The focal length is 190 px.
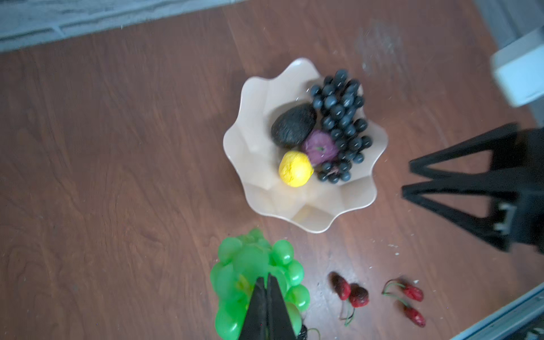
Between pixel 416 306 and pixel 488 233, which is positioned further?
pixel 416 306

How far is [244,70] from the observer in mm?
366

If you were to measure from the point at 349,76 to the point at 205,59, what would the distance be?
0.944ft

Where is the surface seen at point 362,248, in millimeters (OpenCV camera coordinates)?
(172, 124, 346)

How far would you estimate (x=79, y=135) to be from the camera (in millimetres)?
314

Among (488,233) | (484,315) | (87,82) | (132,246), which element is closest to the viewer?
(488,233)

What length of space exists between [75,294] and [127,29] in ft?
1.39

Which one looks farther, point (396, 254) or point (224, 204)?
point (396, 254)

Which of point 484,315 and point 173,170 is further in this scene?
point 484,315

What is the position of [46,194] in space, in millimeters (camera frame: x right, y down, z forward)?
(-345, 27, 297)

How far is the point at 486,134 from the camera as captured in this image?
153mm

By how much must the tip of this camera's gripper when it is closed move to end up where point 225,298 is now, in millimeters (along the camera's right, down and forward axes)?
(-24, 15, 15)

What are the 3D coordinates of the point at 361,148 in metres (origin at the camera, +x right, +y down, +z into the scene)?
(0.141, -0.037, 0.287)

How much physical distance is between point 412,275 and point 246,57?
49.5cm

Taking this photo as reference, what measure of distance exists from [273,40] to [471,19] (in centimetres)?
49.3

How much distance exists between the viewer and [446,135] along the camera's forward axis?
40.5cm

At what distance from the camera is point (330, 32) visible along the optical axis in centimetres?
40.2

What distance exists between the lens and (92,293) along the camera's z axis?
0.29 meters

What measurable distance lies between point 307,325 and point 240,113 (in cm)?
33.7

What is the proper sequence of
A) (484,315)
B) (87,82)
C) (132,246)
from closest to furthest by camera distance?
(132,246) → (87,82) → (484,315)

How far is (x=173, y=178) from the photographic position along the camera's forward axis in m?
0.32

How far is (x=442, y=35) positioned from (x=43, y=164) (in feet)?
2.70

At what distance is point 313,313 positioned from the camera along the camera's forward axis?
320 mm

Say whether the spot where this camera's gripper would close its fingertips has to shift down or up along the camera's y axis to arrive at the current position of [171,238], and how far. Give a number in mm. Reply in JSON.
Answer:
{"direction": "down", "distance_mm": 45}

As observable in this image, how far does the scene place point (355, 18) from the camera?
0.41m

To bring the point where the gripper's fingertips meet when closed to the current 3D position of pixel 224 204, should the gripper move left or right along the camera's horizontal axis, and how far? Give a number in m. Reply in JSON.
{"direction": "left", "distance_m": 0.074}

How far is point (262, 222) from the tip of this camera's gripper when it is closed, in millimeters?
236
